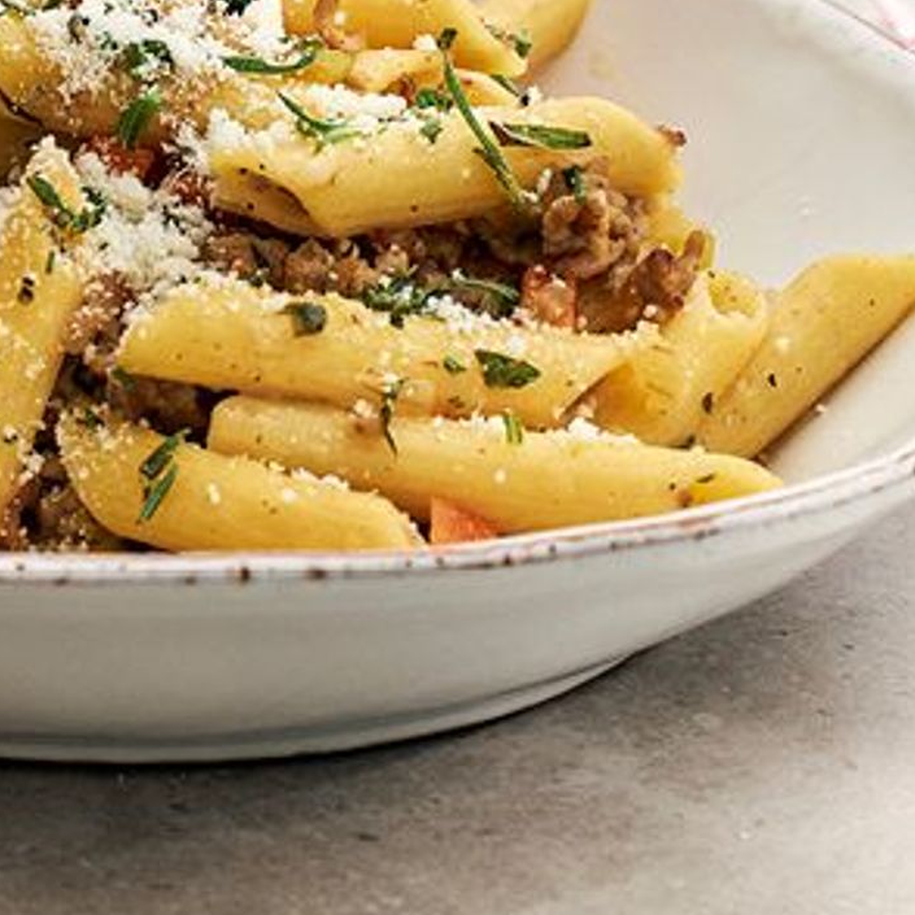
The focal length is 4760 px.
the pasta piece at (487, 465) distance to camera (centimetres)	52.7
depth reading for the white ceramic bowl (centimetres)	48.8
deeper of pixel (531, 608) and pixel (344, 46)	pixel (344, 46)
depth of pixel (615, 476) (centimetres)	52.8
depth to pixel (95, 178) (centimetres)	55.9
